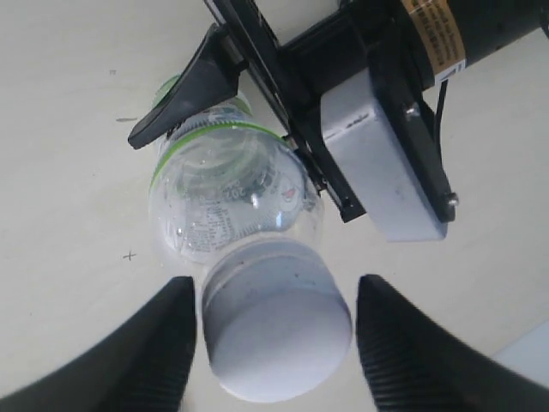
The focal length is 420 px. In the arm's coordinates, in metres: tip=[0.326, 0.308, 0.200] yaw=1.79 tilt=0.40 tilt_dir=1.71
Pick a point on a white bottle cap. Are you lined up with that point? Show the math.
White bottle cap: at (279, 330)
Spot straight below the gripper: (279, 309)
Offset right in the image ≈ -0.004 m
Offset up in the image ≈ 0.001 m
Image right, in the arm's axes = (cos(yaw), sin(yaw)) = (cos(1.79), sin(1.79)) = (-0.217, 0.976)
Image up, in the arm's axes = (-sin(yaw), cos(yaw)) = (-0.976, -0.217)
Move = offset right · image right + offset up · image up = -0.004 · (-0.217, 0.976) + 0.001 · (-0.976, -0.217) = (0.000, -0.004) m
Goal = tip + move = (0.326, 0.308) + (0.000, -0.004) = (0.326, 0.304) m
Distance to move = √(0.000² + (-0.004)²) = 0.004 m
Lined up (within 0.02 m)? 0.004 < 0.02, so yes
